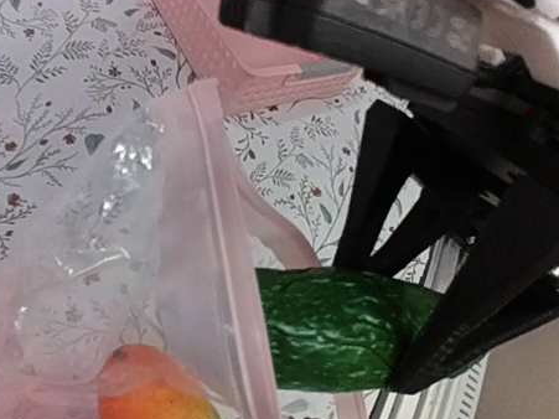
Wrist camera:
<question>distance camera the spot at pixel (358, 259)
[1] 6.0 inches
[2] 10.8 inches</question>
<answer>1</answer>
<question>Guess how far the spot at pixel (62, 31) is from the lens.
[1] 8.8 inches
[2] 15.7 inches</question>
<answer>2</answer>
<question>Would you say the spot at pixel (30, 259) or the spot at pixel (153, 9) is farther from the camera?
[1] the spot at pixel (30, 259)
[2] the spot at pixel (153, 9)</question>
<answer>2</answer>
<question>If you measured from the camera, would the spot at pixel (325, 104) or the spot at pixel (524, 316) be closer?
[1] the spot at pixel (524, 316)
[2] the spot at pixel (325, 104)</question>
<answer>1</answer>
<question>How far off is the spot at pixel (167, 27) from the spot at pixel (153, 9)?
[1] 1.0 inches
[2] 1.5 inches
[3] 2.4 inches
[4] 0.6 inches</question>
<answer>2</answer>
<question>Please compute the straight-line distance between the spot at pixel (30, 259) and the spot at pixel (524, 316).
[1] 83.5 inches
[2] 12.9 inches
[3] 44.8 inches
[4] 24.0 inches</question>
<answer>2</answer>
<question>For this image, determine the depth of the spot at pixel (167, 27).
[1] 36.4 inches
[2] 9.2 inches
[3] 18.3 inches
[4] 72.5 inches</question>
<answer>3</answer>
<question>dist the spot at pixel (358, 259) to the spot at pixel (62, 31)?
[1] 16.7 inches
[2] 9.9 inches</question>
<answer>1</answer>
